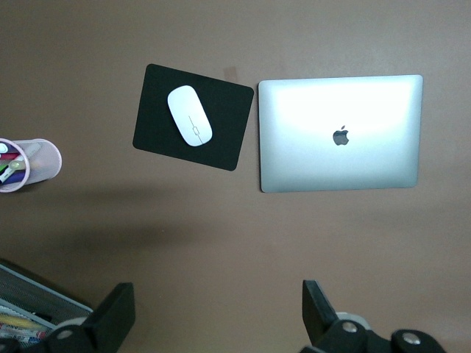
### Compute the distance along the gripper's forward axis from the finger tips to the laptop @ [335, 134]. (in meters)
0.38 m

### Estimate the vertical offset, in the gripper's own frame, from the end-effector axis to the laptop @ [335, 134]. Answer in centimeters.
11 cm up

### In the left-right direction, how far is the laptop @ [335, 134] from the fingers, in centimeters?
19 cm to the right

